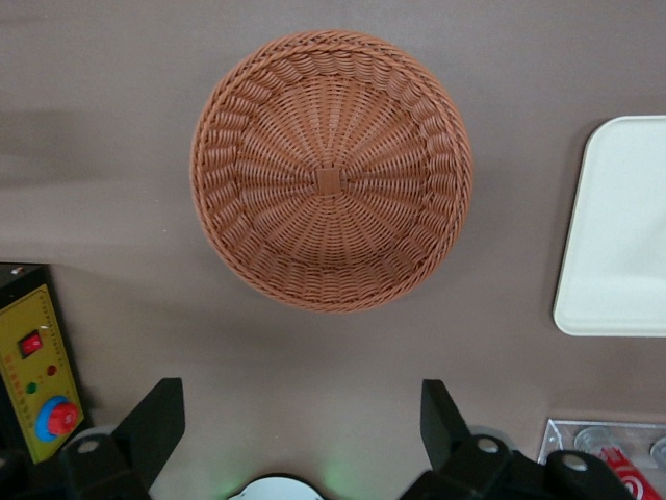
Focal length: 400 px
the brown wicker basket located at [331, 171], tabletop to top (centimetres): 6.1
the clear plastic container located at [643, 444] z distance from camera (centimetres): 57.1
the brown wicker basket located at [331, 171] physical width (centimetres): 28.5
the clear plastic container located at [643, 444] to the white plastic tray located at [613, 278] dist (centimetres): 27.0
